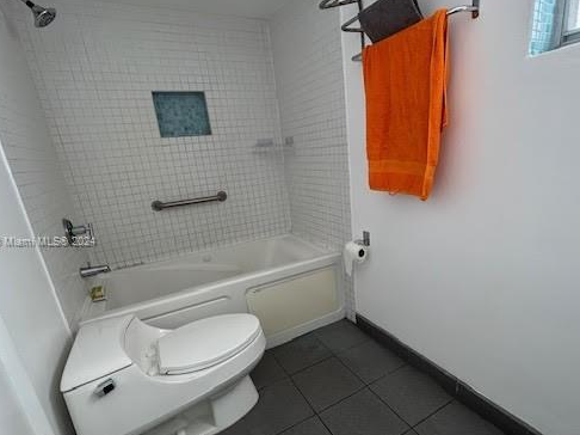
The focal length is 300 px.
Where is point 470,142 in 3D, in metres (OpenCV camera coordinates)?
(0.67, -0.27, 1.09)

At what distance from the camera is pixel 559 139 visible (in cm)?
85

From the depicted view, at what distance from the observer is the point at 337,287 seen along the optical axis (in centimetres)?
203

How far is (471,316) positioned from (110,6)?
8.67 ft

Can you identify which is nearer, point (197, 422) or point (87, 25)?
point (197, 422)

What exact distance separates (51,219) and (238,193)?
48.5 inches

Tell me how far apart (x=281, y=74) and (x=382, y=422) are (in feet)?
7.70

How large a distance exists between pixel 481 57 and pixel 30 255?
5.69ft

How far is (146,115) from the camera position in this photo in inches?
86.3

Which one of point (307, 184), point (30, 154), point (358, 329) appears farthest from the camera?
point (307, 184)

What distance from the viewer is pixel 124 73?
2113 mm

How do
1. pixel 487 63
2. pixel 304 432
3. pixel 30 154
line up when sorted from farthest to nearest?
1. pixel 30 154
2. pixel 304 432
3. pixel 487 63

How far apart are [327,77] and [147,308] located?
1.63 m

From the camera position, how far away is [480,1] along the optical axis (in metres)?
1.00

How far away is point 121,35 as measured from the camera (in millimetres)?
2083

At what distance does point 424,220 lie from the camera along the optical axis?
1342 mm

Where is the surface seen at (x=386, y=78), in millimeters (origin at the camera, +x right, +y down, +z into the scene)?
(411, -574, 1291)

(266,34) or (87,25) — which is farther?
(266,34)

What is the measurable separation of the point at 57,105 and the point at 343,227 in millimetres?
1876

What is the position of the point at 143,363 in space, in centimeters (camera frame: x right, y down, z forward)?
(-59, 60, 123)

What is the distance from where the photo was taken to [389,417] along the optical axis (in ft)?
4.12

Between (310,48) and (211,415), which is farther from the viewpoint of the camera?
(310,48)

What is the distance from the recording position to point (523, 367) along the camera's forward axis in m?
1.02
